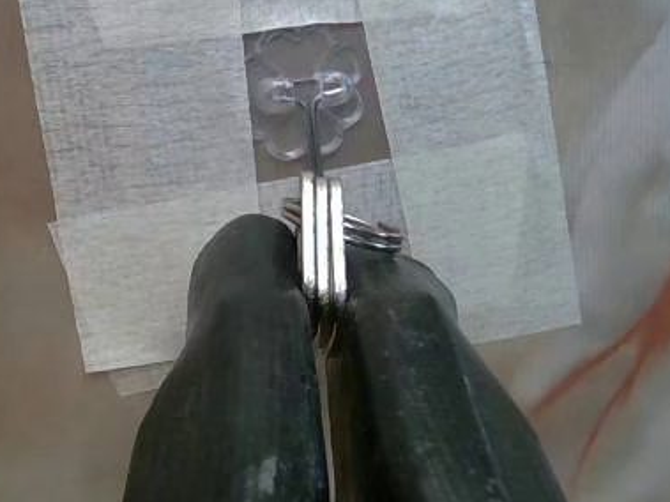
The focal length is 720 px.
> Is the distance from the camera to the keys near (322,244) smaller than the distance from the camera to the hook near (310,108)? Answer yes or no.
yes
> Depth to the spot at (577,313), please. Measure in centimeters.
Maybe 15.9 centimeters.
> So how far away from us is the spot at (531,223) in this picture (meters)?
Its depth is about 0.148 meters.
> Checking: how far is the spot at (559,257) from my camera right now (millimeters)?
The camera is 153 millimeters from the spot at (559,257).
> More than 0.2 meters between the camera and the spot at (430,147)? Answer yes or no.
no
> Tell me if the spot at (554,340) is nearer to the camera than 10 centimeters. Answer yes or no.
no
